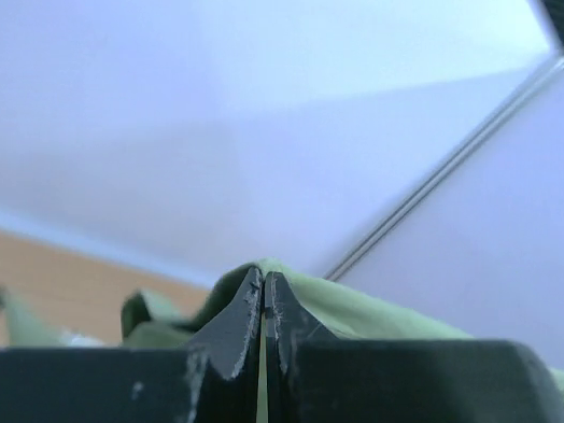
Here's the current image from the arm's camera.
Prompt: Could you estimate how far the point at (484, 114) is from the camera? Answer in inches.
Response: ~40.6 inches

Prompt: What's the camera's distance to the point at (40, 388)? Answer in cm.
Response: ~3.1 centimeters

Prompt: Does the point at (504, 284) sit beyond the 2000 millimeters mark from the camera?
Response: no

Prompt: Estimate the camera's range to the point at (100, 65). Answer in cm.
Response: ~65.1 centimeters

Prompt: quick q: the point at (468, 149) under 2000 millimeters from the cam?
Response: yes

